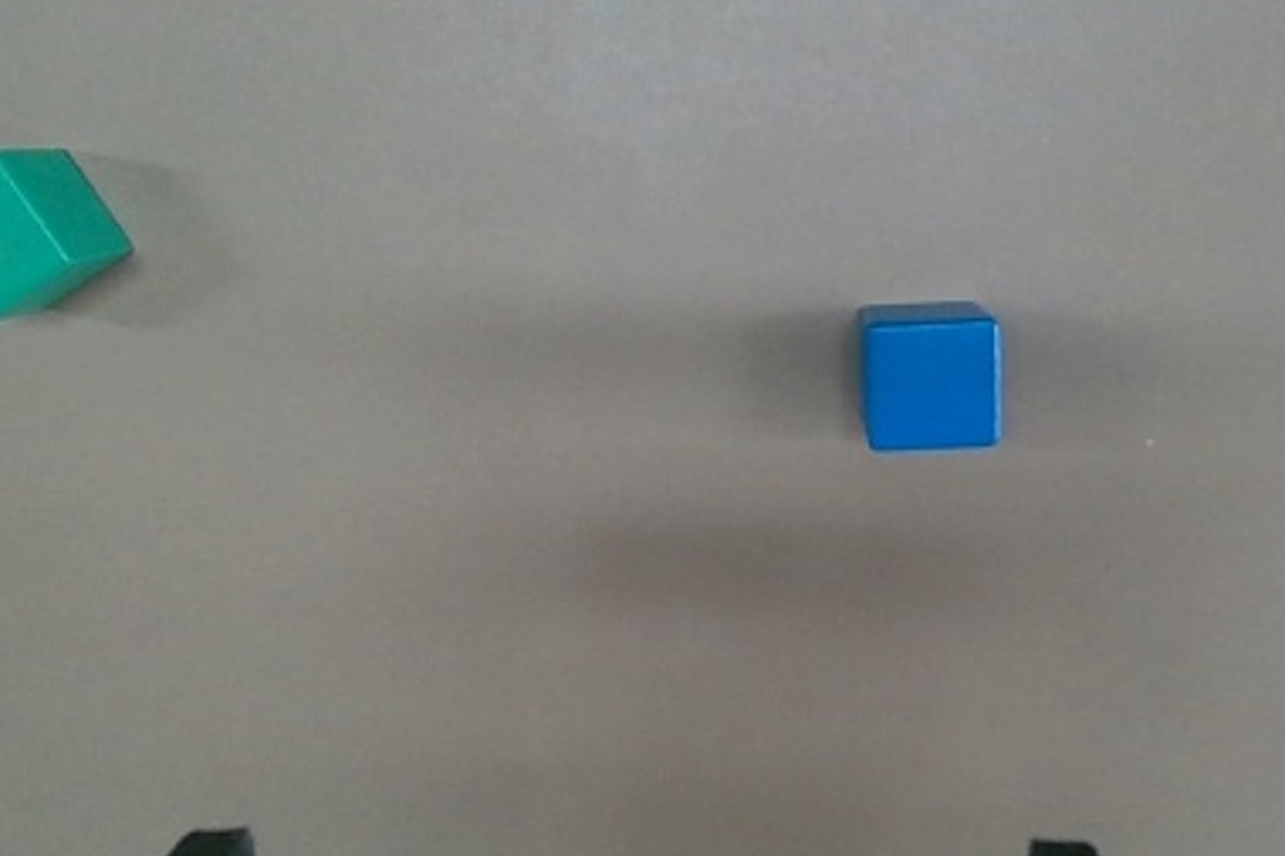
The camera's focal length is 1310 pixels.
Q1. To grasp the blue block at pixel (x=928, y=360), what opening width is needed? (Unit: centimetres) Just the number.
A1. 5.2

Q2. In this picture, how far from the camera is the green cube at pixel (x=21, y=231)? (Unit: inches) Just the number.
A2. 19.2

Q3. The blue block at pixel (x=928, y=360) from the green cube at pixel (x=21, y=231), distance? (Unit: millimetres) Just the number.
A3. 343

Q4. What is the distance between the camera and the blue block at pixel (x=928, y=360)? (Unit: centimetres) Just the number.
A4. 49.2

